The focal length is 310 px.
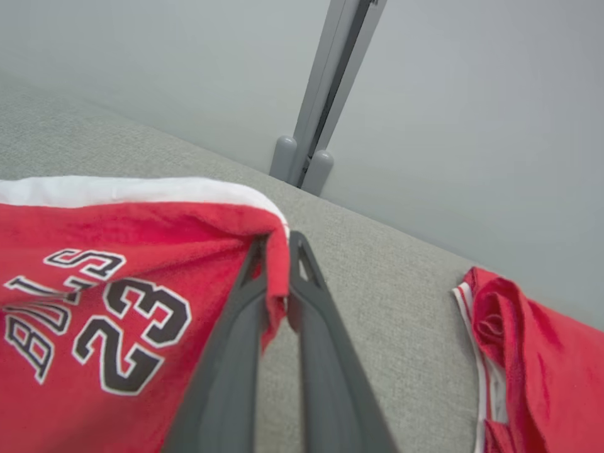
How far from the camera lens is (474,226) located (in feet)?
1.821

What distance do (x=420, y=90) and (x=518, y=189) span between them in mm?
219

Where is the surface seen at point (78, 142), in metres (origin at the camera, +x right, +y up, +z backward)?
(-0.188, 0.071, -0.247)

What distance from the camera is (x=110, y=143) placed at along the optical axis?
25.8cm

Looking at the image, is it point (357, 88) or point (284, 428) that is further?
point (357, 88)

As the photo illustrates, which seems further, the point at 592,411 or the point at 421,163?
the point at 421,163

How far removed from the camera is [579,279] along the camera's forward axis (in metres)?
0.556

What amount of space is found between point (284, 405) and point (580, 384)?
17.7 centimetres

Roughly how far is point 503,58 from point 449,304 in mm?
326

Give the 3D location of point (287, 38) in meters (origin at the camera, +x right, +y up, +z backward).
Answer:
(-0.021, 0.272, -0.440)

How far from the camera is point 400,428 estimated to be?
0.561 feet

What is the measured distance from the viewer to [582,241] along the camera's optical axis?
20.03 inches

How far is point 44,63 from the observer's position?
24.02 inches

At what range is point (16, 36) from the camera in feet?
1.926

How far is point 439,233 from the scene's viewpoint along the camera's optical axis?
1.929ft

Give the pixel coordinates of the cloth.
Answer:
[38,265]

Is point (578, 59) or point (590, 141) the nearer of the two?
point (578, 59)

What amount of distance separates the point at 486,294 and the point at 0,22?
960mm
